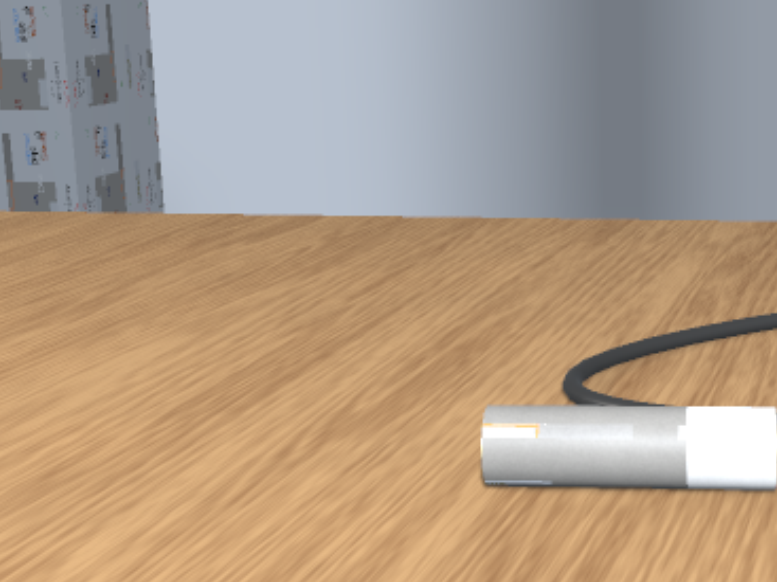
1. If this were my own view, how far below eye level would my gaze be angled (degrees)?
12
